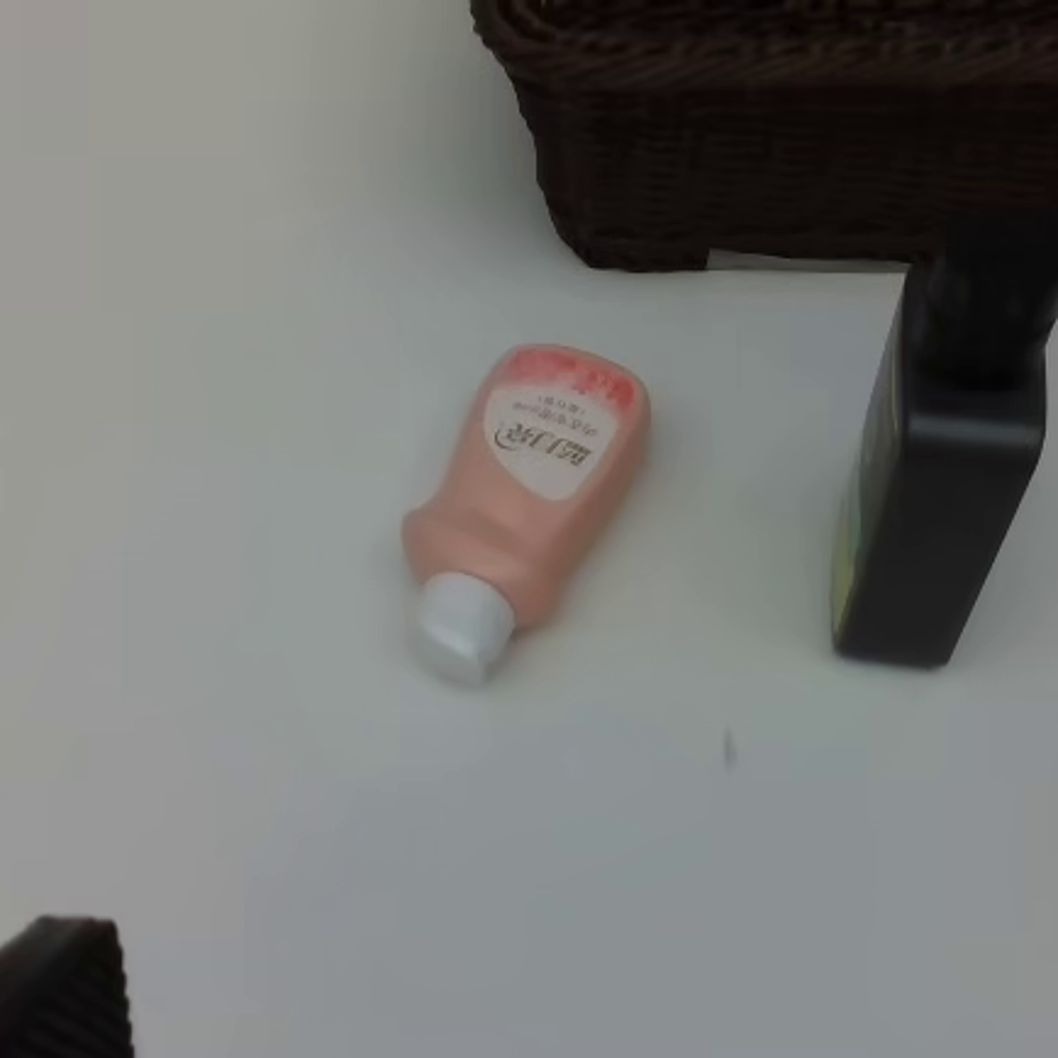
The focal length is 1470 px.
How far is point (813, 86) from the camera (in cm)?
44.9
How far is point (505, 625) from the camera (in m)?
0.414
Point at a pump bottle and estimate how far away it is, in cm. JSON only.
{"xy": [942, 479], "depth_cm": 35.6}
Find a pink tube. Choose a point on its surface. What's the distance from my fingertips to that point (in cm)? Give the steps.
Where the fingertips would meet: at (608, 956), depth ~ 12.4 cm
Pink tube: at (527, 498), depth ~ 42.7 cm
Ahead = object depth - fingertip depth = 42.7 - 12.4 = 30.3 cm
Right of the fingertips ~ -1.5 cm
Down from the fingertips ~ -5.8 cm
Distance = sqrt(ahead**2 + right**2 + down**2) = sqrt(30.3**2 + (-1.5)**2 + (-5.8)**2) = 30.9 cm
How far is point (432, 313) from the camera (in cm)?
51.2
